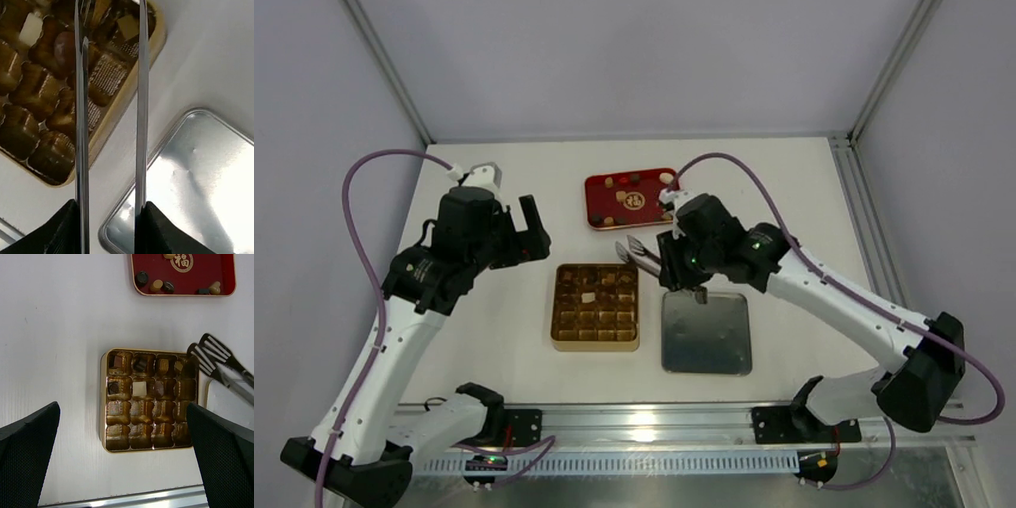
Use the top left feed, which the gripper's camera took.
Would you say the cream square at pixel (30, 28) is less than 4 inches from the gripper's fingertips? True or false?
False.
